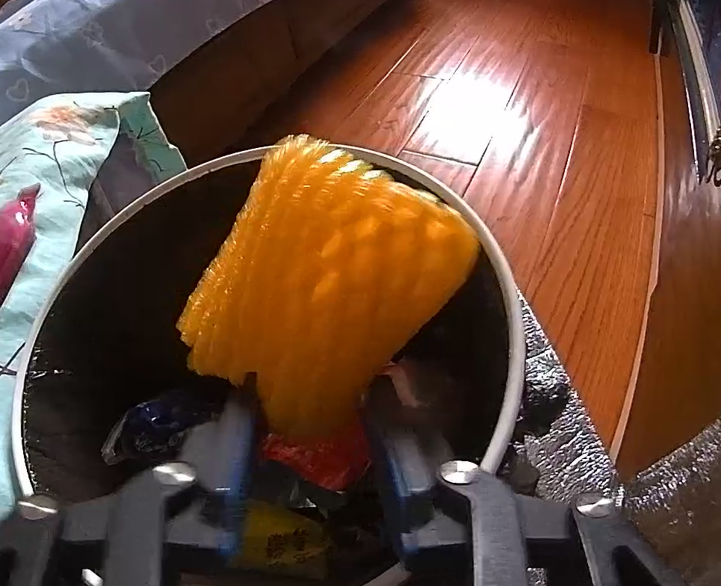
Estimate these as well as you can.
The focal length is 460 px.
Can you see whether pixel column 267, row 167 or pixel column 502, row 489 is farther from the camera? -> pixel column 267, row 167
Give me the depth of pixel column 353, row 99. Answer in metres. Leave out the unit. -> 1.044
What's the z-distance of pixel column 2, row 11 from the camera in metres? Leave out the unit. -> 1.348
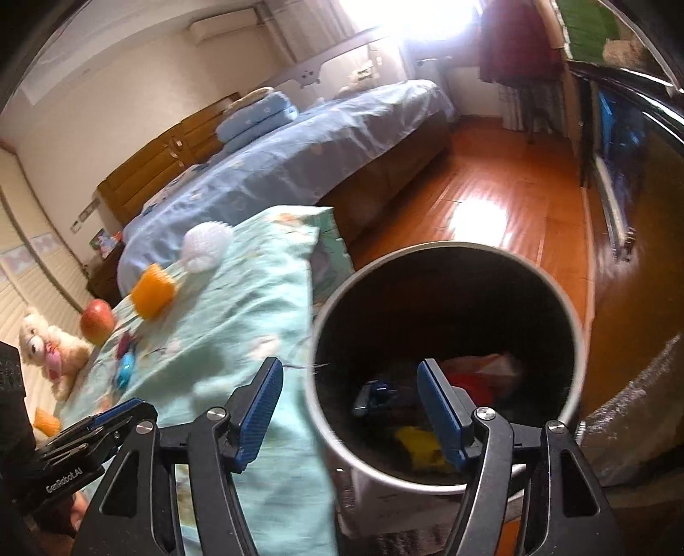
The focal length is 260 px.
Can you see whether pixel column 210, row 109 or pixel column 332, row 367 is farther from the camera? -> pixel column 210, row 109
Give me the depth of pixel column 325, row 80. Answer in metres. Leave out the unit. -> 1.588
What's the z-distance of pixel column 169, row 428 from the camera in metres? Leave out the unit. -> 0.067
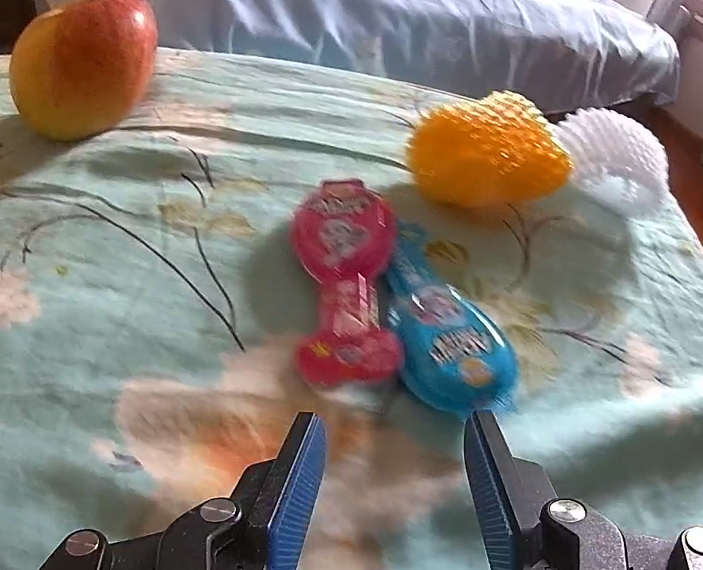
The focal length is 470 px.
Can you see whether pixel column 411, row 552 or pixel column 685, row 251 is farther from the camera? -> pixel column 685, row 251
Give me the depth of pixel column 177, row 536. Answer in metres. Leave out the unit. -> 0.069
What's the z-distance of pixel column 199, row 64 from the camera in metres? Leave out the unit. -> 0.300
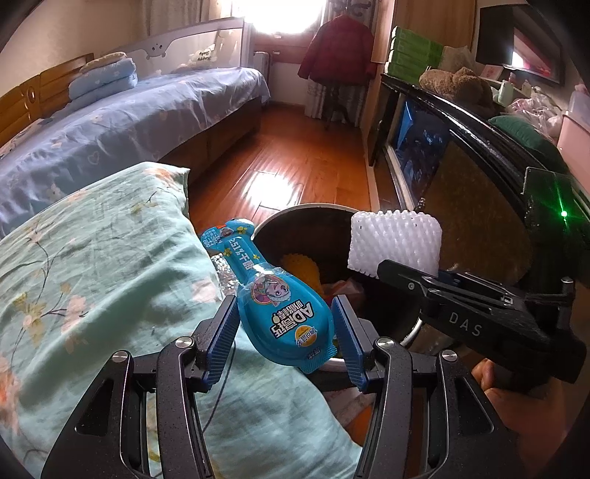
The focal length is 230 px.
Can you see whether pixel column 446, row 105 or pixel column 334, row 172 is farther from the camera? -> pixel column 334, row 172
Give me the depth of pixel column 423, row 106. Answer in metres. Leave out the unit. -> 0.493
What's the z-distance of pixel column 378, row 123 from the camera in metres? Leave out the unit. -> 1.030
